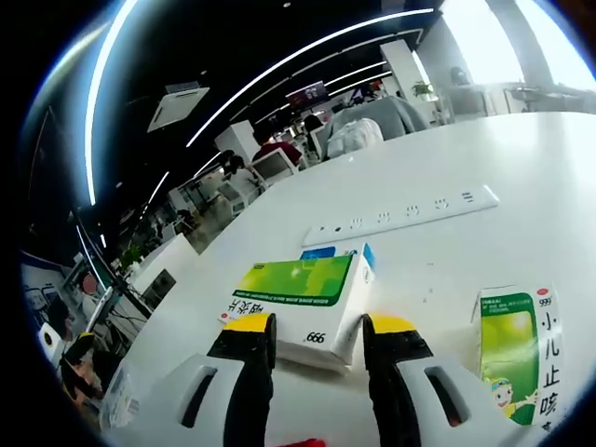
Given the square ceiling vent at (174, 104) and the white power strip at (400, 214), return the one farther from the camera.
square ceiling vent
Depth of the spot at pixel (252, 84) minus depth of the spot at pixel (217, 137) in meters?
-1.14
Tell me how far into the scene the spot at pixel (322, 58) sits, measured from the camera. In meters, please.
3.55
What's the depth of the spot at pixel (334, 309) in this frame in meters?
0.11
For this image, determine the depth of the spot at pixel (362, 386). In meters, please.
0.10
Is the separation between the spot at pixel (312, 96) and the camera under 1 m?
No
